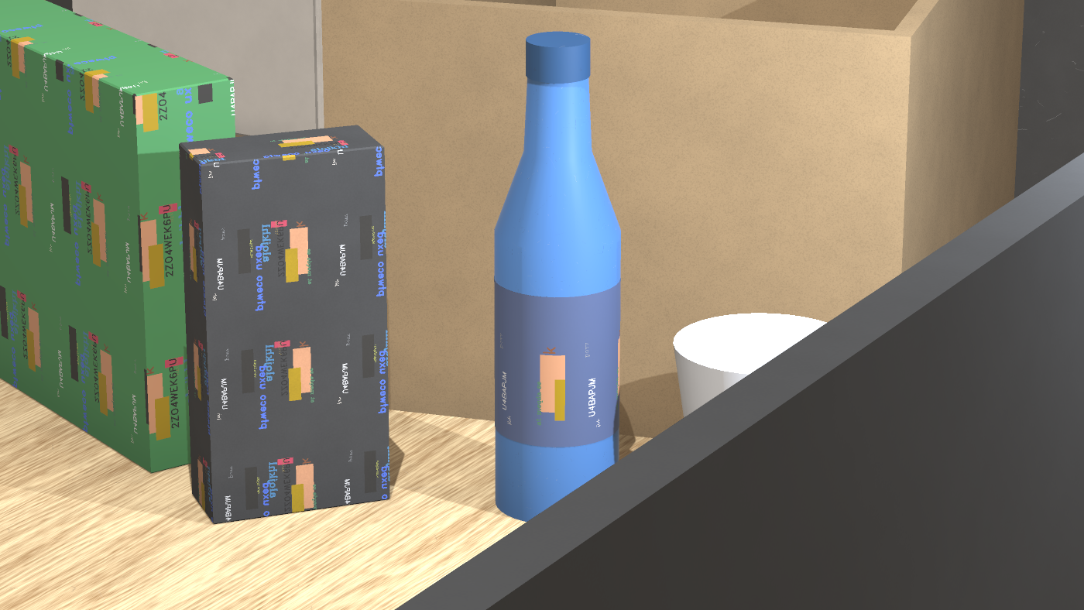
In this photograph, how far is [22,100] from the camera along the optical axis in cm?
161.7

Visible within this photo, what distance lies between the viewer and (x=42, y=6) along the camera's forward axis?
1.68 meters

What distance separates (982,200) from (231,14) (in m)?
2.57

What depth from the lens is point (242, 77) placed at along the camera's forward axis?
4.29 metres

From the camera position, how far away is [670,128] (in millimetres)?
1569

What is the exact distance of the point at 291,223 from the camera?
4.867ft

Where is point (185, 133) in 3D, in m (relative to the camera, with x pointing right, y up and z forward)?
(-0.172, 0.083, 1.536)

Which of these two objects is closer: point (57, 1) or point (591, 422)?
point (591, 422)

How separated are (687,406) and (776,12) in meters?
0.51

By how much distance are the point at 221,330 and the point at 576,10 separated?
0.24 m

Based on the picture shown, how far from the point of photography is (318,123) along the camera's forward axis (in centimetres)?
425.5

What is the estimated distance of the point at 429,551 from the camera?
1487 mm

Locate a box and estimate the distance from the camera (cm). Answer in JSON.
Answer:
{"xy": [286, 321], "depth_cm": 149.8}

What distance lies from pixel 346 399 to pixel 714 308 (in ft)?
0.65

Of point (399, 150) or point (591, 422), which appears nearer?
point (591, 422)

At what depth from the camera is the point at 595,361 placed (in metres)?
1.50

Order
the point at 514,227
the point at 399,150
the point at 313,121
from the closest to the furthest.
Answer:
the point at 514,227 < the point at 399,150 < the point at 313,121

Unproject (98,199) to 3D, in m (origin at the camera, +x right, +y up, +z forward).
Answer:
(-0.219, 0.052, 1.567)
